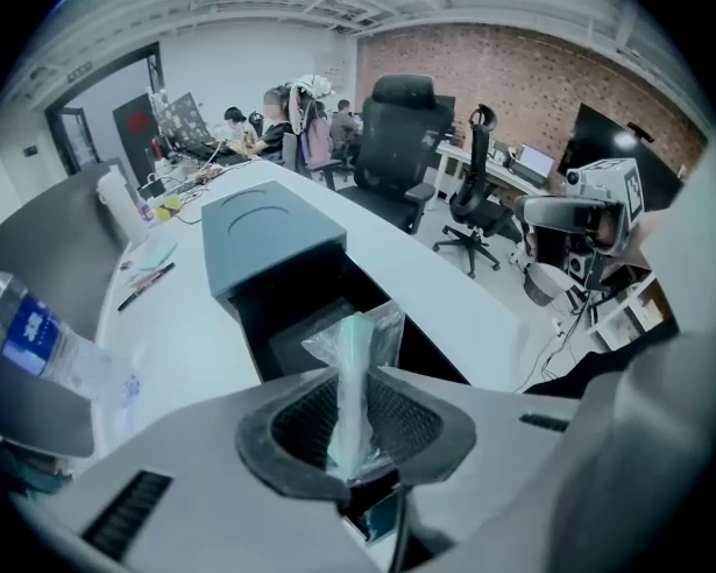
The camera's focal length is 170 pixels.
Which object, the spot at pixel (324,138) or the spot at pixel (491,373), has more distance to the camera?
spot at pixel (324,138)
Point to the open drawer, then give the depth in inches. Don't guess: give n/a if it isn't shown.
(297,315), 8 inches
